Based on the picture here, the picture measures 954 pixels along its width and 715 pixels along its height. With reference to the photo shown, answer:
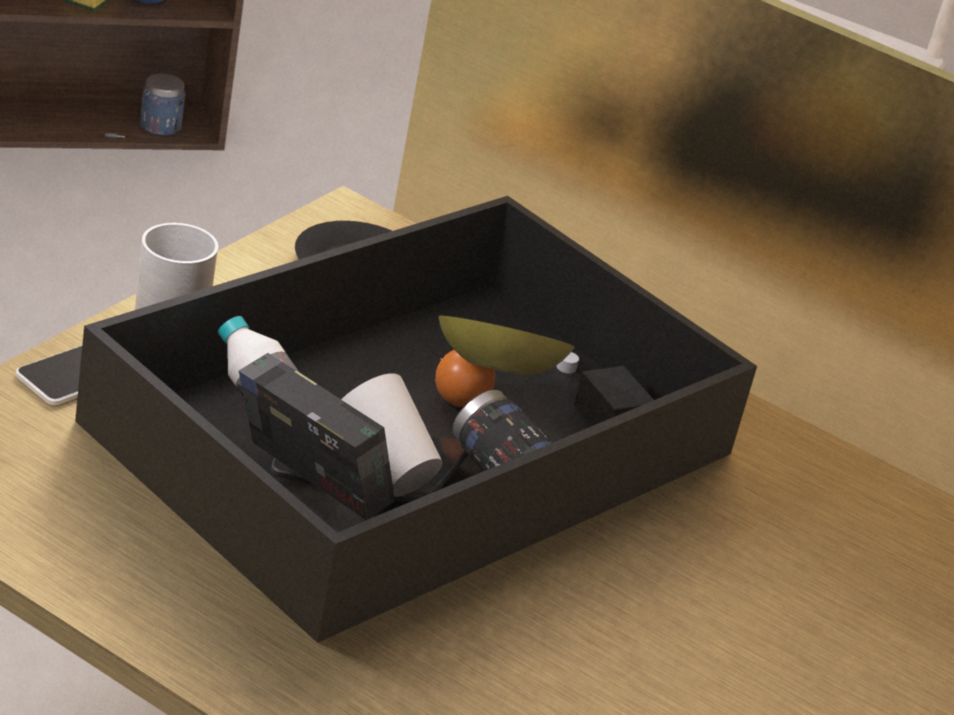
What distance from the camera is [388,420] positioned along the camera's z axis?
2.13 meters

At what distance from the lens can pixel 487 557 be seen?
2162mm

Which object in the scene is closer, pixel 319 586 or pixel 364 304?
pixel 319 586

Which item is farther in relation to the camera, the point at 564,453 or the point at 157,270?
the point at 157,270

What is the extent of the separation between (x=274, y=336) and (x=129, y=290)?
1.36 m

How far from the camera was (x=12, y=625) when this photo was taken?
9.670 feet

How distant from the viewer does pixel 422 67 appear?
2811 mm

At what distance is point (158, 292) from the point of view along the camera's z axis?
236.0cm

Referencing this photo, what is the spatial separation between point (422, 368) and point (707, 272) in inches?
17.32

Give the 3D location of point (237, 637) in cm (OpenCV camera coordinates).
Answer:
(-22.3, 26.1, 201.5)

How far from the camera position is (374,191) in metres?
4.13

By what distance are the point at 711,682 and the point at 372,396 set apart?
43.3cm

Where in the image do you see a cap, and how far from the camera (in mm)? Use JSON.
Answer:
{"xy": [568, 364], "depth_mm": 2476}

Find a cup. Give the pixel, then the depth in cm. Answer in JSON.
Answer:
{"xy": [399, 430], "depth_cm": 213.1}

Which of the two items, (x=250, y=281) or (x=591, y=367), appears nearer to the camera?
(x=250, y=281)

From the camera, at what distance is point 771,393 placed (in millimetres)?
2696

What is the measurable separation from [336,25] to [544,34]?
6.836ft

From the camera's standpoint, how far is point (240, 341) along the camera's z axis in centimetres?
224.1

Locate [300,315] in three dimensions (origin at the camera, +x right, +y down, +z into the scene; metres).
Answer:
(-0.195, -0.046, 2.394)
